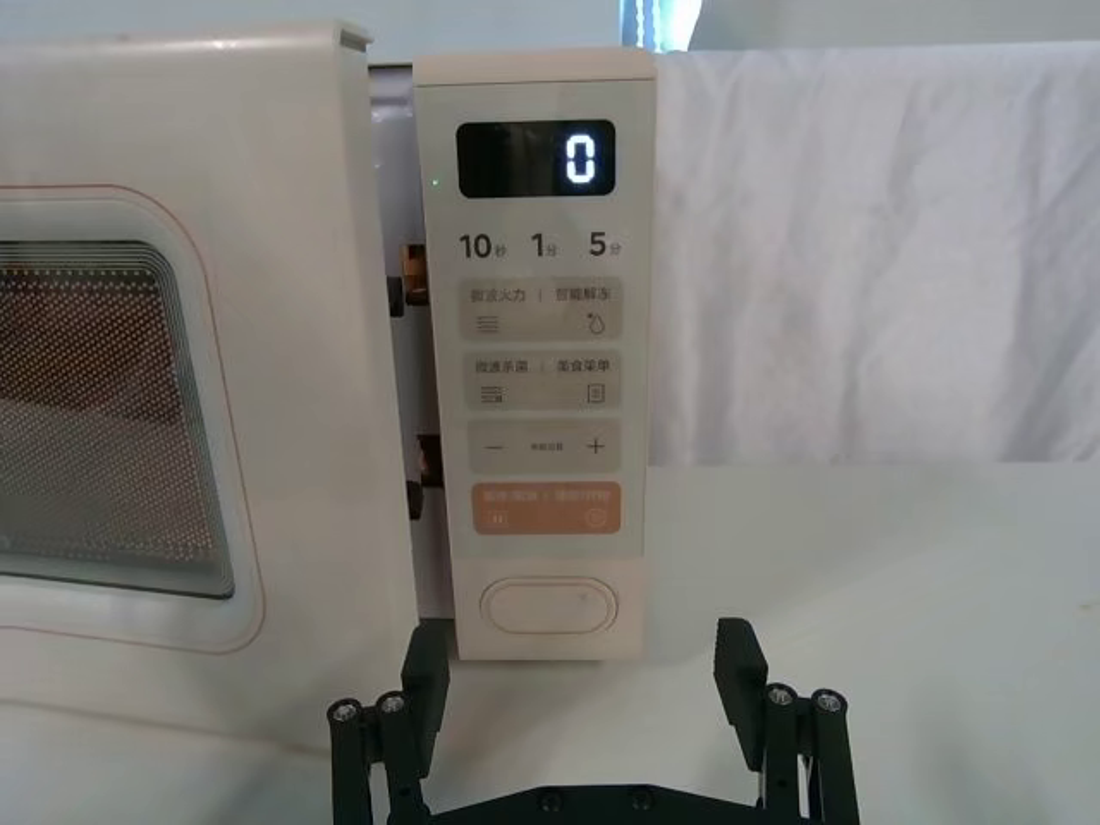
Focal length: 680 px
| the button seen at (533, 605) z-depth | 11.2 in |
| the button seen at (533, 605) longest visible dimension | 2.2 in |
